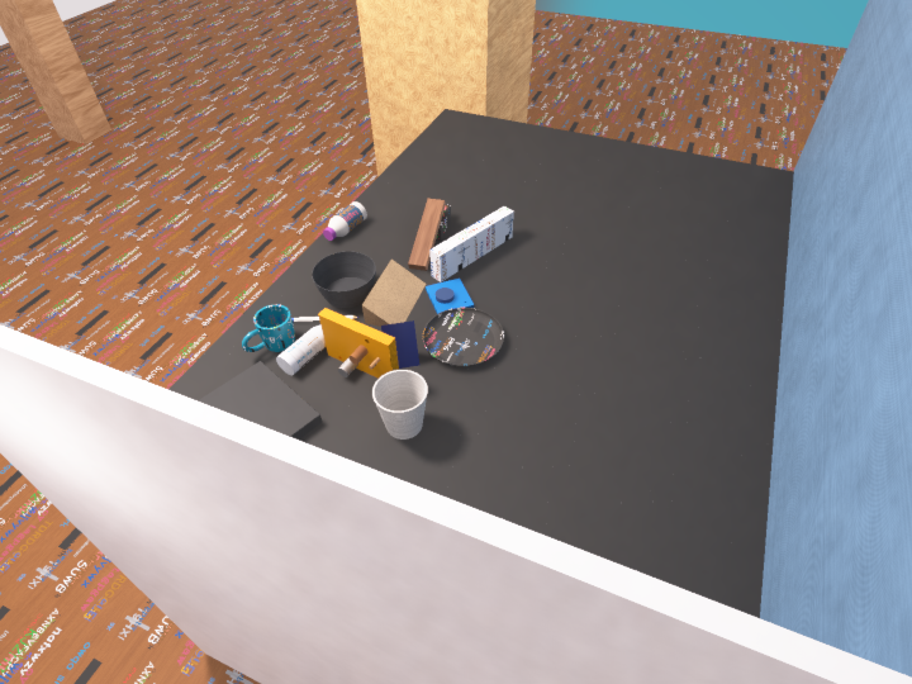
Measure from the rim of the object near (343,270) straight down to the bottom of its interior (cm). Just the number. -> 6
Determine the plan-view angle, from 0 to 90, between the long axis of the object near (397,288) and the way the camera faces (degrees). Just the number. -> 19
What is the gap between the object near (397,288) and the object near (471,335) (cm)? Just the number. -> 5
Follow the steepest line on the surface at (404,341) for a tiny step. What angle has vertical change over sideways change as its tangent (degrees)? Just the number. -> 68
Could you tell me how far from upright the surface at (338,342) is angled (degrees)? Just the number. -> 0
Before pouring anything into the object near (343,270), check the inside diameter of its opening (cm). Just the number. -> 13
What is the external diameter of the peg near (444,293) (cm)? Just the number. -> 4
